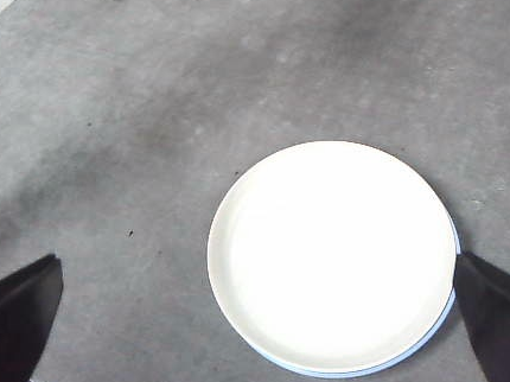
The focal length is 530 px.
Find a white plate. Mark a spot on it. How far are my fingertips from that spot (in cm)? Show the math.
Where the fingertips would meet: pixel (261, 270), depth ~ 12.3 cm
White plate: pixel (333, 244), depth ~ 46.8 cm
Ahead = object depth - fingertip depth = 46.8 - 12.3 = 34.5 cm
Right of the fingertips ~ 6.6 cm
Down from the fingertips ~ 6.1 cm
Straight-line distance = sqrt(ahead**2 + right**2 + down**2) = sqrt(34.5**2 + 6.6**2 + 6.1**2) = 35.7 cm
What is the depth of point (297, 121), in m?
0.571
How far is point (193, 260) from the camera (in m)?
0.499
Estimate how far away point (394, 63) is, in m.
0.587
